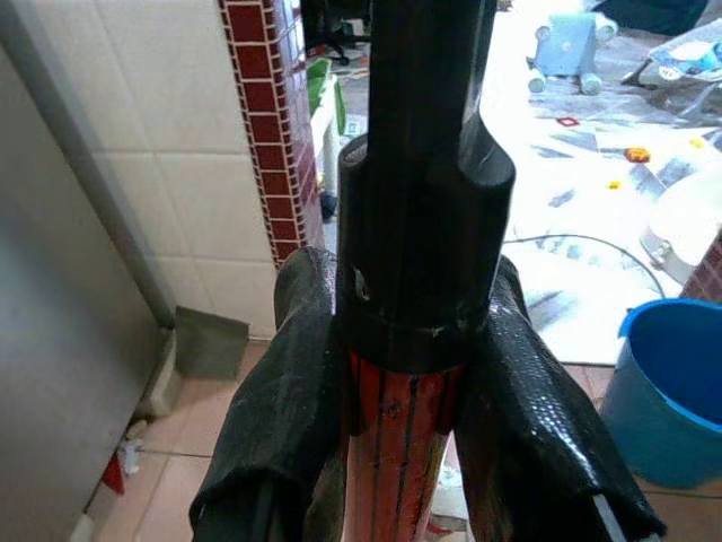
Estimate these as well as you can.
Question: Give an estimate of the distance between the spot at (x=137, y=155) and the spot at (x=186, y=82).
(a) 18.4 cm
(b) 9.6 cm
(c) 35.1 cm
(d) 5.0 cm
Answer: (a) 18.4 cm

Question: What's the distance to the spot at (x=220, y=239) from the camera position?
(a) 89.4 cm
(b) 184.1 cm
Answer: (a) 89.4 cm

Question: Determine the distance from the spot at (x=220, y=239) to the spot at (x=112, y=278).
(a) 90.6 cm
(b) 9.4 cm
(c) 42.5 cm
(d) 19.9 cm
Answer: (d) 19.9 cm

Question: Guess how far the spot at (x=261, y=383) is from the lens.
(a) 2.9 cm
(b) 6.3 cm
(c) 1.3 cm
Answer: (b) 6.3 cm

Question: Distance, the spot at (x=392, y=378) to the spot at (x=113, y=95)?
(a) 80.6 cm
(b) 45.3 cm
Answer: (a) 80.6 cm

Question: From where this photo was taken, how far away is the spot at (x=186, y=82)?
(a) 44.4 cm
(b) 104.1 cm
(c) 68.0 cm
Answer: (c) 68.0 cm

